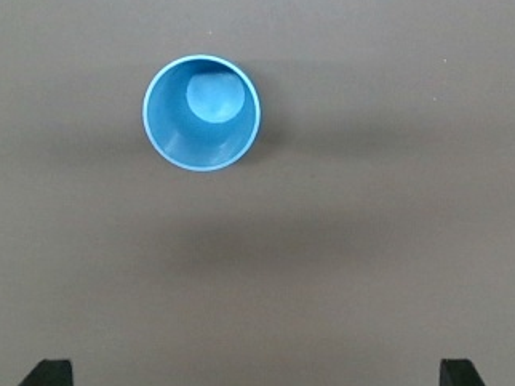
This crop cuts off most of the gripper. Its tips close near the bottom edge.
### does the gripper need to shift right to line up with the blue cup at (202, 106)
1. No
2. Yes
1.

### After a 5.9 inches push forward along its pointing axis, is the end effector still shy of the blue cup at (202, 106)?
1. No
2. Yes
2.

